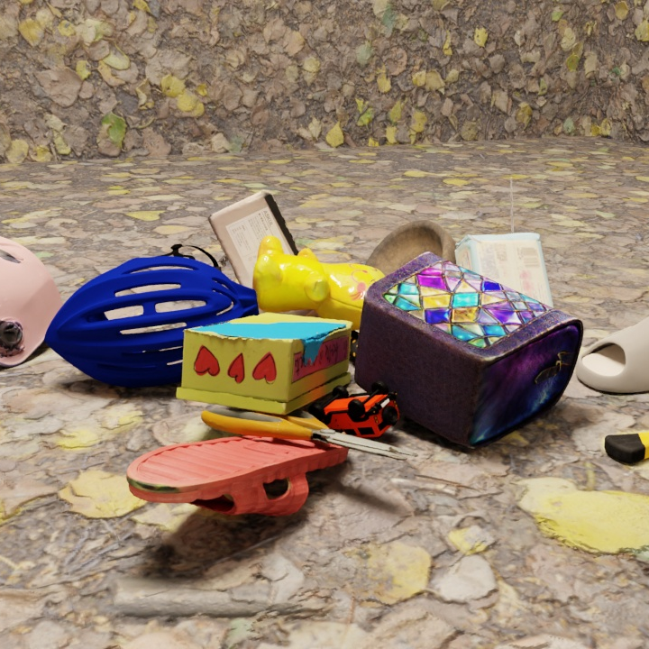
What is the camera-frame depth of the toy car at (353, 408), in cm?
86.9
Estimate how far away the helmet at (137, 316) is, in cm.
102.4
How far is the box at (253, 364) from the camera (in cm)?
90.6
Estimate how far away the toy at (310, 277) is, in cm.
106.7
